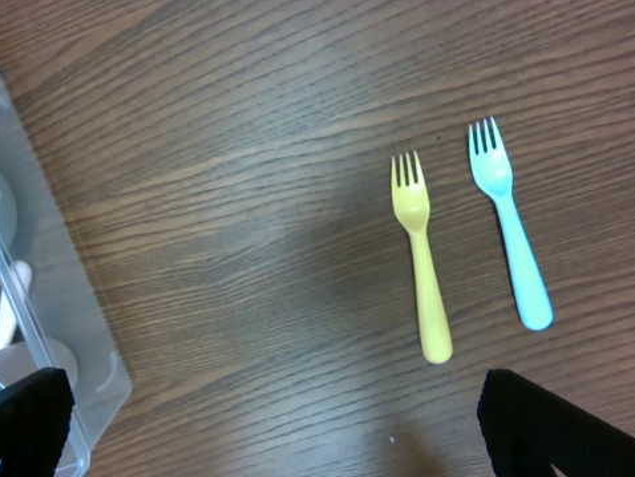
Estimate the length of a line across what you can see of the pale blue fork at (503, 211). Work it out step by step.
Actual size ≈ 15.7 cm
Edge pixels: (478, 122), (538, 330)
Size in pixels = √((538 - 478)² + (330 - 122)²) = 216 px
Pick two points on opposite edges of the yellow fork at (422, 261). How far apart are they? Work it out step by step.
Actual size ≈ 15.7 cm
Edge pixels: (401, 155), (442, 361)
Size in pixels = √((442 - 401)² + (361 - 155)²) = 210 px
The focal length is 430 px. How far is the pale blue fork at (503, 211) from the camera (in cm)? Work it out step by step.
Depth = focal length · actual size / size in pixels = 430 · 15.7 / 216 = 31.3 cm
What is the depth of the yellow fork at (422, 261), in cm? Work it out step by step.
Depth = focal length · actual size / size in pixels = 430 · 15.7 / 210 = 32.1 cm
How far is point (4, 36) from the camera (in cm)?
33.5
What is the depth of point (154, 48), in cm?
32.3
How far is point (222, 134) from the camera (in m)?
0.327
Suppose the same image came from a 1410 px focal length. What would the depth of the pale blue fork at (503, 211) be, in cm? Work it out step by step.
Depth = focal length · actual size / size in pixels = 1410 · 15.7 / 216 = 102.5 cm
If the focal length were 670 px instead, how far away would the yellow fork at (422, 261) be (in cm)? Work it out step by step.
Depth = focal length · actual size / size in pixels = 670 · 15.7 / 210 = 50.1 cm
